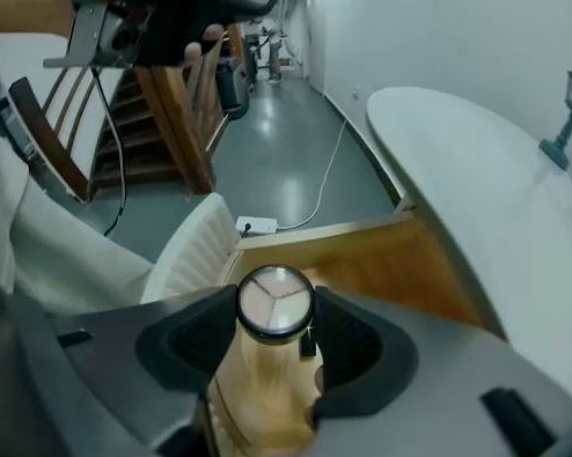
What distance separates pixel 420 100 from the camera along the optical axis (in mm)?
164

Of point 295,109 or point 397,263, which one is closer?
point 397,263

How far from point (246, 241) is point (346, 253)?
151 mm

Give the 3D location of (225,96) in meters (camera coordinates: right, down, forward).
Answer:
(-0.693, -1.492, 1.581)

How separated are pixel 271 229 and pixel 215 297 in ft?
2.880

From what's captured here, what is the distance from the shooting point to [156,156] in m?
1.124

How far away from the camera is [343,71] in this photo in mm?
1378

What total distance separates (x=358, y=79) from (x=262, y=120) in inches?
44.41

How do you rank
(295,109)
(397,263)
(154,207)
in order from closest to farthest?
(397,263), (154,207), (295,109)

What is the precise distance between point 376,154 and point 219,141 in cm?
144.0

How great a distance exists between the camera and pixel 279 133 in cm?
158.6

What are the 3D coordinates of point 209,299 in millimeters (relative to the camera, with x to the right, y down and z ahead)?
(-36, 34, 78)

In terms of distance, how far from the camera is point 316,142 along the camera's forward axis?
1.475 metres

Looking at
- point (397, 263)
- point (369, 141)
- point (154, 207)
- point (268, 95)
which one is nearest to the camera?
point (397, 263)

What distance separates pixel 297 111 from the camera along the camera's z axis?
1.922 meters

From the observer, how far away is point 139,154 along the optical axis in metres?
1.103

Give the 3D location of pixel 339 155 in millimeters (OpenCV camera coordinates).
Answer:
(462, -604, 1360)

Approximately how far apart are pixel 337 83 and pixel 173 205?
2.175 meters

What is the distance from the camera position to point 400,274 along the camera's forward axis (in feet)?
0.866

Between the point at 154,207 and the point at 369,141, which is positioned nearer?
the point at 154,207

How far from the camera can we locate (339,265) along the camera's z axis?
0.927ft

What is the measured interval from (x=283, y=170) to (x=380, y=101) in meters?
1.160

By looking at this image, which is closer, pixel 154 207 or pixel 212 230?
pixel 212 230
